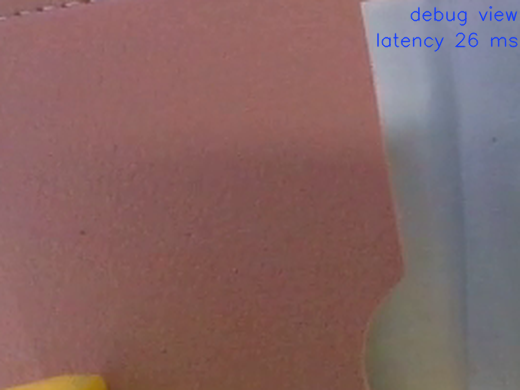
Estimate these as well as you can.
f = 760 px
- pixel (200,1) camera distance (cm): 9.5
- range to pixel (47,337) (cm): 9.9
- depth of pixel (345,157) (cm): 9.5
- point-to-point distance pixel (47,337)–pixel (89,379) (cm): 0.9
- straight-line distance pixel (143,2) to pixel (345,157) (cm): 3.2
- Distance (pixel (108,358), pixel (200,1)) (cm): 4.6
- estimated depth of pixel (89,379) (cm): 9.4
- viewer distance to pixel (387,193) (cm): 9.6
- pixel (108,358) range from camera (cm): 9.9
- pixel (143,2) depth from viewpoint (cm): 9.6
